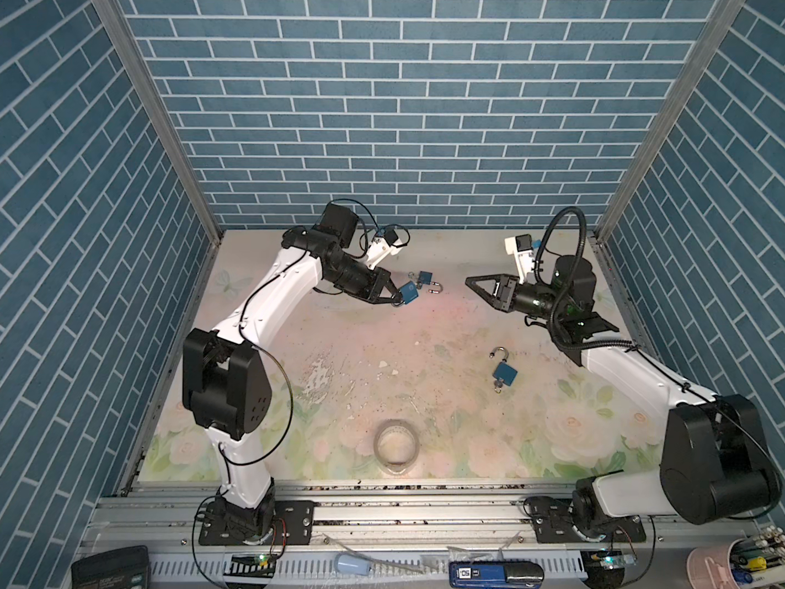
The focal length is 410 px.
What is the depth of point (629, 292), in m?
1.158
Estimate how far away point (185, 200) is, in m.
1.117
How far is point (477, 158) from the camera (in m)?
1.071
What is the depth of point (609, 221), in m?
1.239
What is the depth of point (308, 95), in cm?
94.0
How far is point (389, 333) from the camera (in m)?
1.017
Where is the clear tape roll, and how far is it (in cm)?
(396, 442), 84.8 cm
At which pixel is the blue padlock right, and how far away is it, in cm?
(503, 373), 94.2 cm
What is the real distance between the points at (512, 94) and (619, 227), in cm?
55.7
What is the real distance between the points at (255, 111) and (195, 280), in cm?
52.1
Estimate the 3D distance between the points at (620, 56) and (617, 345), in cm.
66.0
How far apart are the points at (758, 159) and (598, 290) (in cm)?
46.6
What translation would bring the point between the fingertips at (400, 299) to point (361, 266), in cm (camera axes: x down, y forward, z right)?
-6.6, -7.2, -7.2
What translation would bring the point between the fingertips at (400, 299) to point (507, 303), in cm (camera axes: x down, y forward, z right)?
0.1, -9.2, 19.1
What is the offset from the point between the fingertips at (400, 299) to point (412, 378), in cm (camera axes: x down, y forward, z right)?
19.3, 12.2, 3.1
